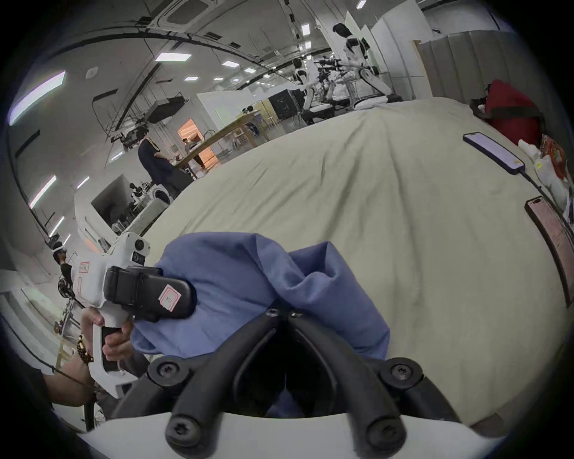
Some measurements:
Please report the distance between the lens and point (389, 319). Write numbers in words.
eleven centimetres

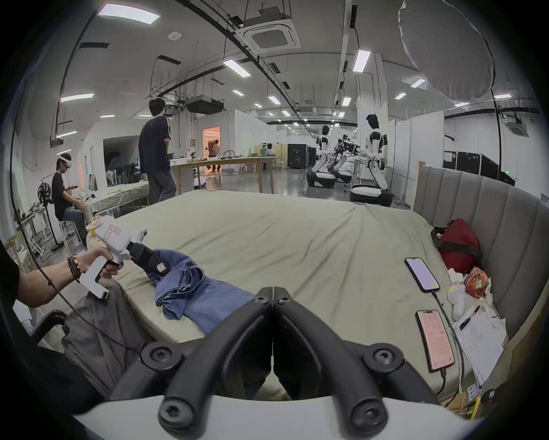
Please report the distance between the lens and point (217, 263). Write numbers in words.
forty-five centimetres

